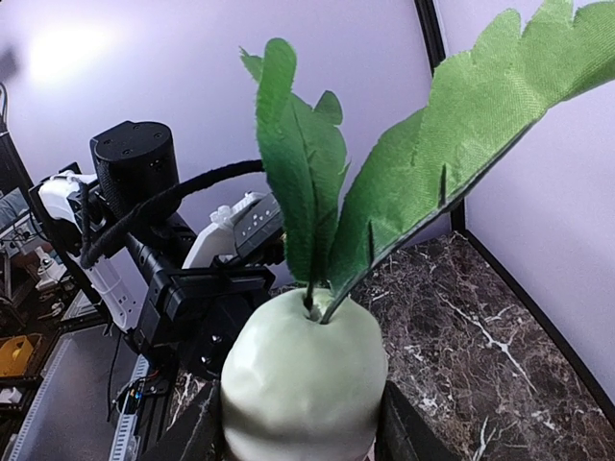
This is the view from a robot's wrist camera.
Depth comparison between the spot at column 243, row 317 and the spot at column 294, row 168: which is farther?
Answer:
spot at column 243, row 317
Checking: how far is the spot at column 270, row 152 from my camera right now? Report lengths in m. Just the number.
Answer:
0.079
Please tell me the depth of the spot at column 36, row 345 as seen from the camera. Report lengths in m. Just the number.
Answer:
1.081
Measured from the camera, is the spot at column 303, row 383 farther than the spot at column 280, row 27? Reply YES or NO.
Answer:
NO
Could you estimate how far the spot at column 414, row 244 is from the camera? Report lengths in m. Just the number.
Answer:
0.765
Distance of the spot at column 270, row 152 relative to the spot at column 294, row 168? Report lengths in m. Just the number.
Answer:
0.007
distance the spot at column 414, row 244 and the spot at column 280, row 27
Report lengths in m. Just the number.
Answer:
0.573
